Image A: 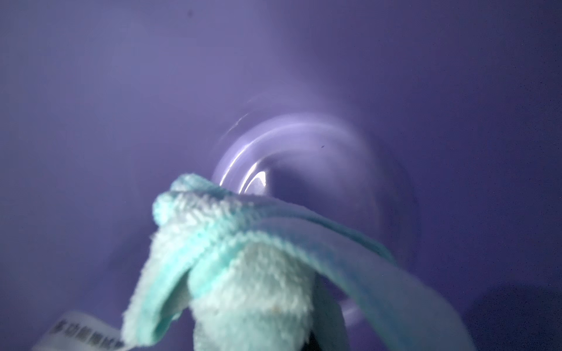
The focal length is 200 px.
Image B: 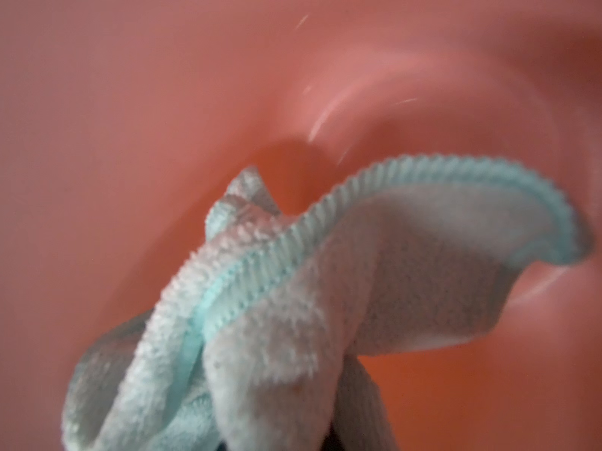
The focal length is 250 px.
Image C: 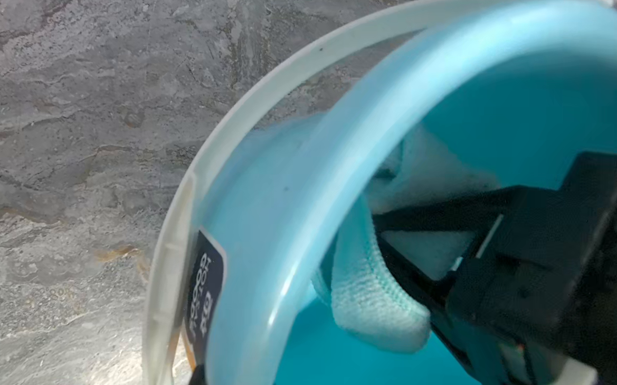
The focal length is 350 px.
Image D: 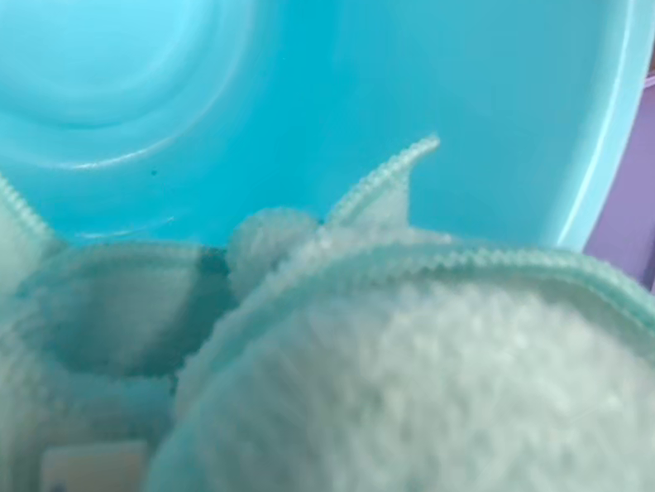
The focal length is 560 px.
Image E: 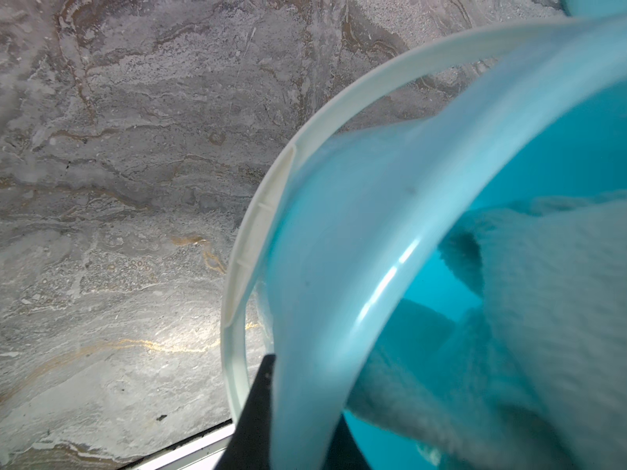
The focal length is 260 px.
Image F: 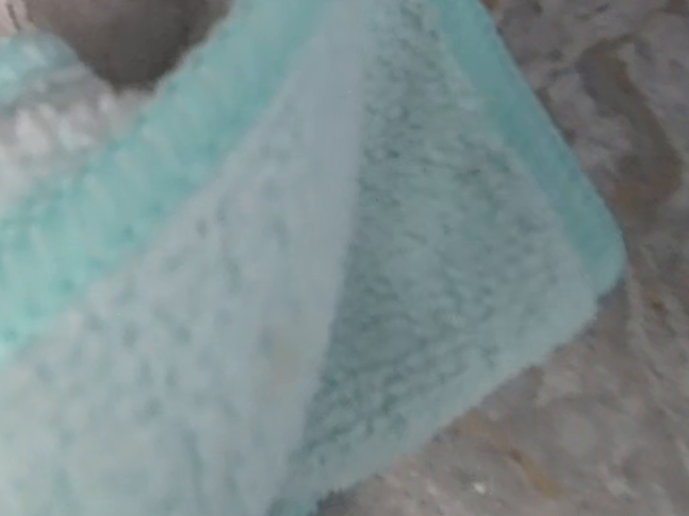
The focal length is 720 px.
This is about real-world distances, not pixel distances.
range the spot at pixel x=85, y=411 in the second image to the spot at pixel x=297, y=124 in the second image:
0.131 meters.
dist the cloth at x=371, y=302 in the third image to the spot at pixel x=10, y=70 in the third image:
0.237 meters.
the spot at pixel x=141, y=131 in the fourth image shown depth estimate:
0.191 meters.
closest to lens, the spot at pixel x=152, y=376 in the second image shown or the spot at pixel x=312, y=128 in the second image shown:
The spot at pixel x=152, y=376 in the second image shown.
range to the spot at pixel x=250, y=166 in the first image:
0.176 meters.
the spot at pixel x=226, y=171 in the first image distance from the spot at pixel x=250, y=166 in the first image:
0.022 meters.
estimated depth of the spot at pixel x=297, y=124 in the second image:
0.130 meters.
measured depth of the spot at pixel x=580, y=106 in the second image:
0.104 meters.
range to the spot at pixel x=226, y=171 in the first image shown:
0.176 meters.
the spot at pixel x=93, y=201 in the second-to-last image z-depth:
0.187 meters.
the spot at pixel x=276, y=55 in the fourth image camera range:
0.191 meters.
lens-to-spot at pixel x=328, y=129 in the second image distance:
0.133 meters.
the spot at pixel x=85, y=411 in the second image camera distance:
0.070 meters.
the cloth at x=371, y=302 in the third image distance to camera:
0.153 meters.
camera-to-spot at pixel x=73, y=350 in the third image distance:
0.202 meters.
